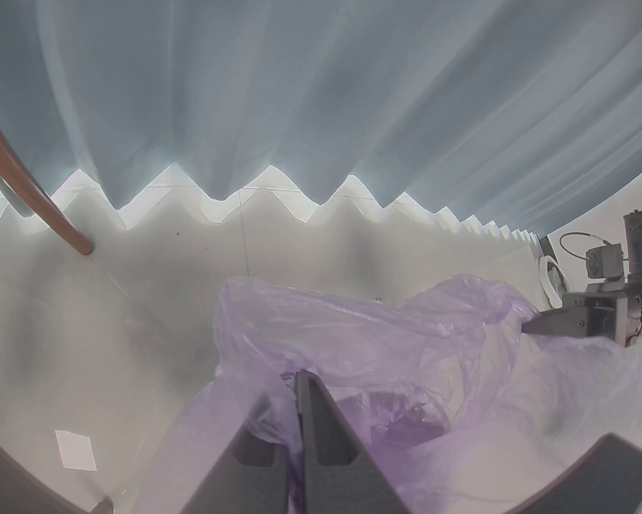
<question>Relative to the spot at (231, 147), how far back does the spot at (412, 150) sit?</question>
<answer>about 17.1 cm</answer>
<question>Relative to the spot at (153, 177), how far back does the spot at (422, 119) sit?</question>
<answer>about 7.4 cm</answer>
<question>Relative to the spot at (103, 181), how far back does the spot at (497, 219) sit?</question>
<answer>about 62.0 cm</answer>
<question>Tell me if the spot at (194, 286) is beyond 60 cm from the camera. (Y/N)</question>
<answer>N</answer>
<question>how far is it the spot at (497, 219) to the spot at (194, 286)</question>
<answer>about 111.8 cm</answer>
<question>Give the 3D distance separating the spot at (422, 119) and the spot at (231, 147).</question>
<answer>about 37.1 cm</answer>
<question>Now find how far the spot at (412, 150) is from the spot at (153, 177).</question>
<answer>about 52.0 cm</answer>
